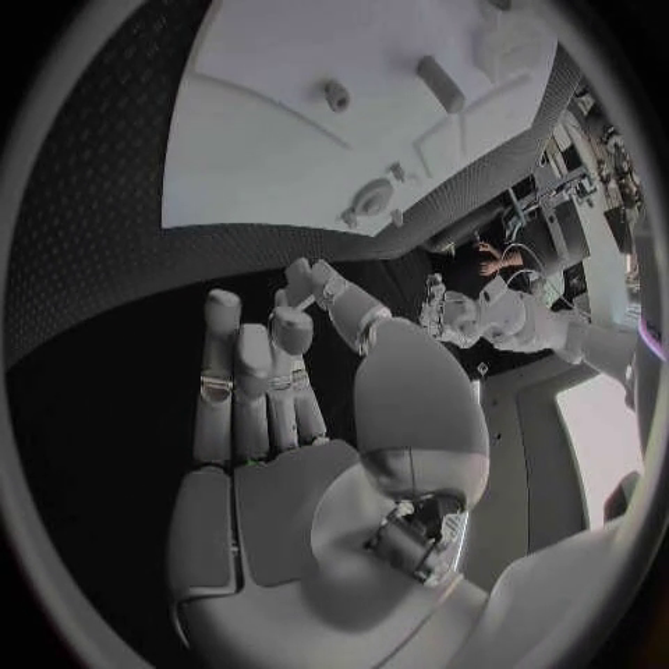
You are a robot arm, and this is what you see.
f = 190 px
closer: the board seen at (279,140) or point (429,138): The board seen at (279,140)
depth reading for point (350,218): 249 millimeters
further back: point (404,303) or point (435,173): Point (404,303)
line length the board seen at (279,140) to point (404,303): 1648 millimeters
